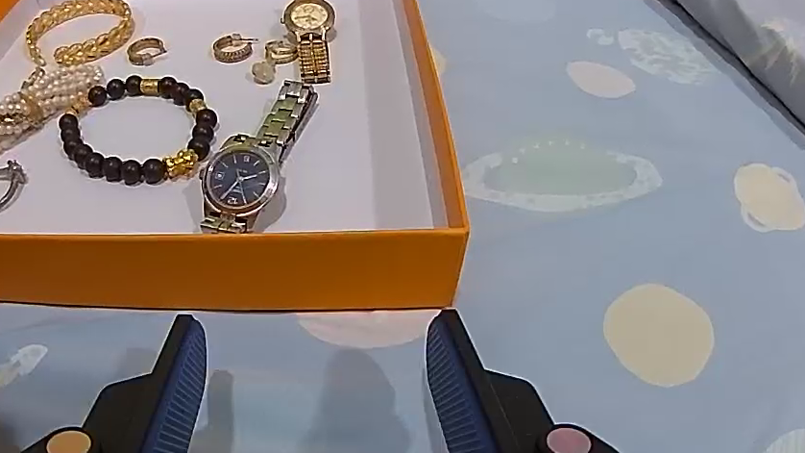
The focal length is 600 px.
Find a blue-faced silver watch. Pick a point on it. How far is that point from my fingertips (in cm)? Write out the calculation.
Where the fingertips would meet: at (320, 349), depth ≈ 12.9 cm
Blue-faced silver watch: at (239, 177), depth ≈ 18.0 cm
Forward = object depth - fingertip depth = 18.0 - 12.9 = 5.1 cm
Right of the fingertips ≈ -2.4 cm
Down from the fingertips ≈ -3.9 cm
Distance = √(forward² + right² + down²) = √(5.1² + (-2.4)² + (-3.9)²) = 6.9 cm
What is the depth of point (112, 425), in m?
0.081
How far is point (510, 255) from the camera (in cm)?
17.0
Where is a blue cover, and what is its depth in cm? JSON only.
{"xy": [697, 294], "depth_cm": 15.1}
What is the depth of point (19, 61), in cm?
26.9
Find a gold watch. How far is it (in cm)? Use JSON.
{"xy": [308, 16], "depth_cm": 25.8}
